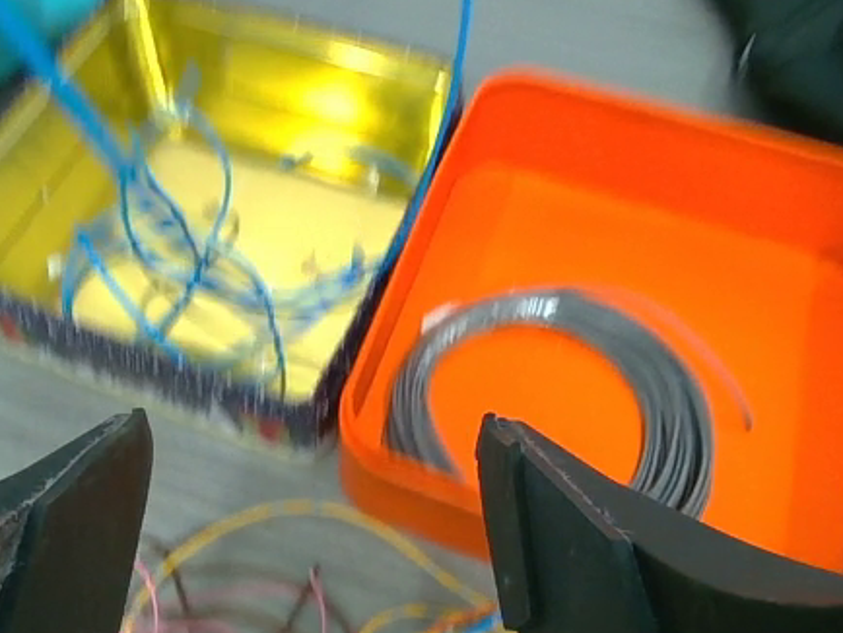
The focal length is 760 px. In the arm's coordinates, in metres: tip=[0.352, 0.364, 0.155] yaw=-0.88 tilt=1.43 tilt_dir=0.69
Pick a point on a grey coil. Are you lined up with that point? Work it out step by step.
Grey coil: at (673, 472)
Spot straight below the gripper: (331, 607)
Gap right in the picture ≈ 0.126 m
Gap up in the picture ≈ 0.045 m
Picture right, in the arm's axes = (cos(yaw), sin(yaw)) = (cos(-0.88), sin(-0.88)) = (0.637, -0.771)
Picture up, in the arm's axes = (-sin(yaw), cos(yaw)) = (0.771, 0.637)
Move = gap right * picture right + gap up * picture up = 0.126 * (0.637, -0.771) + 0.045 * (0.771, 0.637) = (0.115, -0.068) m
New position = tip + move = (0.352, 0.364) + (0.115, -0.068) = (0.467, 0.296) m
Length of the move = sqrt(0.115^2 + (-0.068)^2) = 0.134 m
Lined up (within 0.02 m)? 0.134 >= 0.02, so no
